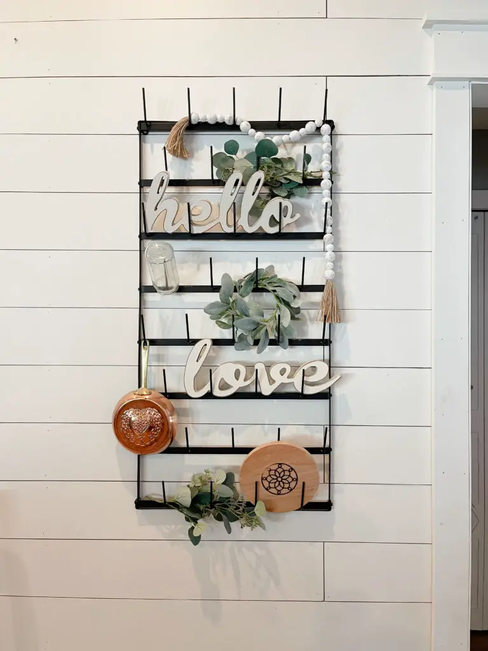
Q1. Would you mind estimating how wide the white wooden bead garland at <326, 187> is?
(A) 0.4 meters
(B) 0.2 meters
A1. A

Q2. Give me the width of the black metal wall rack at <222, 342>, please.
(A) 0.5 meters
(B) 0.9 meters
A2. A

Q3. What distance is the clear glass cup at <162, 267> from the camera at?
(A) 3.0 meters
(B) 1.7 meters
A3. B

